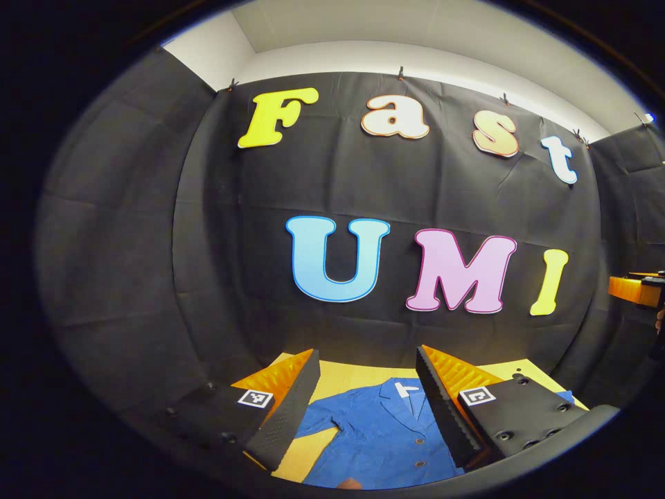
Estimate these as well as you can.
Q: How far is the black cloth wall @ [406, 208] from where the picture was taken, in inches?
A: 24.9 in
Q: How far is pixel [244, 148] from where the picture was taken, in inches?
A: 28.0 in
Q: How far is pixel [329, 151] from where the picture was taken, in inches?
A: 25.5 in
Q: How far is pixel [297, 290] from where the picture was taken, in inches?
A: 29.5 in
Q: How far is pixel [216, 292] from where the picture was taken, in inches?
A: 31.5 in
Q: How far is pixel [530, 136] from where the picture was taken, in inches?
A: 16.6 in
